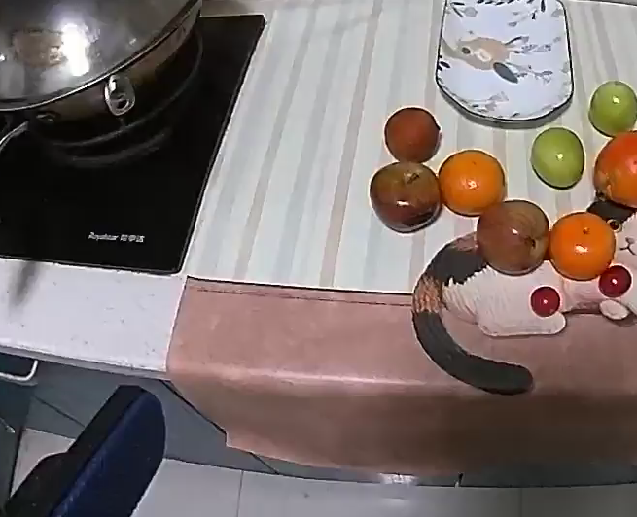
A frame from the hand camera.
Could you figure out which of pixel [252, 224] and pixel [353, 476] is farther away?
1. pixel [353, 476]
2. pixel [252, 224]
1. pixel [353, 476]
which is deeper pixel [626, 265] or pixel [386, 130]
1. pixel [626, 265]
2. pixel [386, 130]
2. pixel [386, 130]
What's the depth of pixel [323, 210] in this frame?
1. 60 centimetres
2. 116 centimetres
1. 60 centimetres
